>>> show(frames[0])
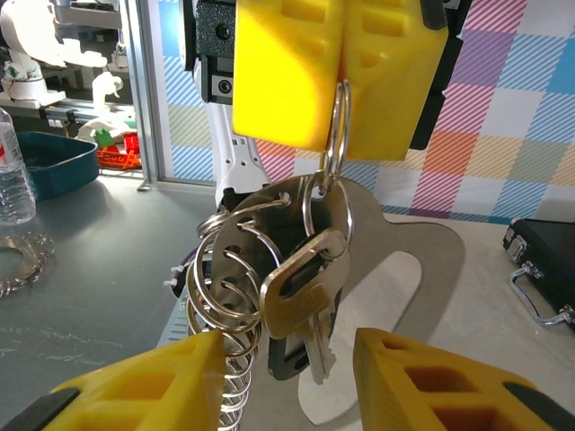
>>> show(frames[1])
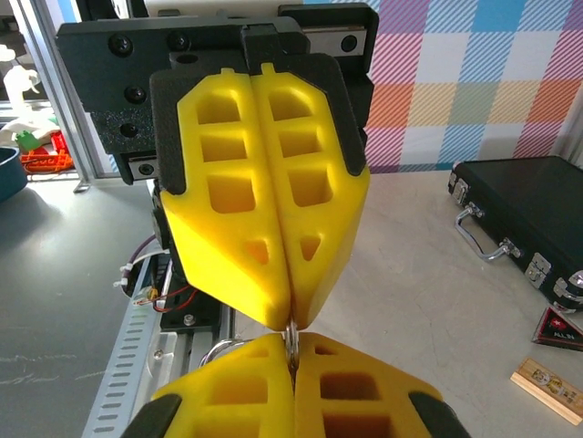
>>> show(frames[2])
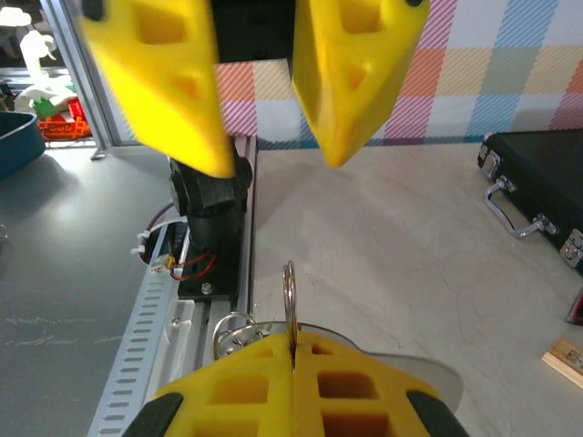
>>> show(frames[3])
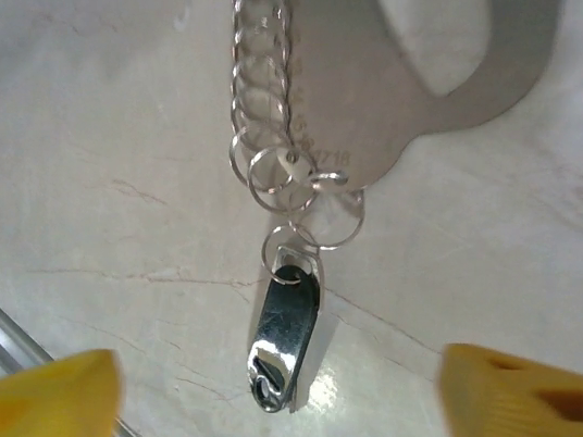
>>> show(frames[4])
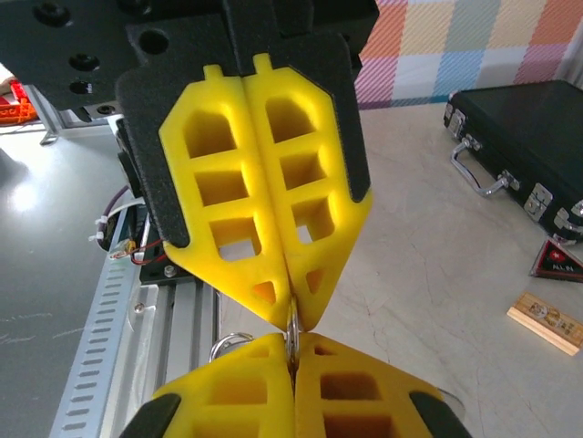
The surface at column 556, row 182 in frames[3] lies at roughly 106 mm from the camera.
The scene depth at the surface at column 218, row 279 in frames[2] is 422 mm.
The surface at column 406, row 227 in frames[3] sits 122 mm from the camera.
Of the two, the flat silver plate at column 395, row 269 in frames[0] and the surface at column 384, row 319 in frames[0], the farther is the flat silver plate at column 395, row 269 in frames[0].
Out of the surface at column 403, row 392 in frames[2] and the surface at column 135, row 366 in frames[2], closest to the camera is the surface at column 403, row 392 in frames[2].
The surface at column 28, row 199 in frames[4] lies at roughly 510 mm from the camera.
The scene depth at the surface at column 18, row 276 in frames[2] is 441 mm.
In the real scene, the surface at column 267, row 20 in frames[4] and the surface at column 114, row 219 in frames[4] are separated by 462 mm, point to point.
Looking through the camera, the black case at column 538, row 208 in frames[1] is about 500 mm away.
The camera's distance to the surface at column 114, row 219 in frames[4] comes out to 477 mm.
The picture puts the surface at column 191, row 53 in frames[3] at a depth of 159 mm.
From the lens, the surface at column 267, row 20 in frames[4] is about 76 mm away.
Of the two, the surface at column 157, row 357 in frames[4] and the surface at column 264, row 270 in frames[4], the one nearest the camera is the surface at column 264, row 270 in frames[4].
